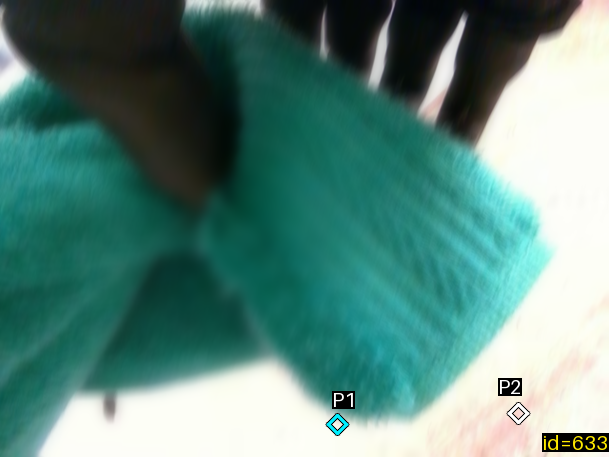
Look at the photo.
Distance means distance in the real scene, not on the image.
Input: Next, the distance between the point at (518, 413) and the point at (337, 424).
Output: around 29.4 centimeters
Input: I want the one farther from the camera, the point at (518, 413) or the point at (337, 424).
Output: the point at (337, 424)
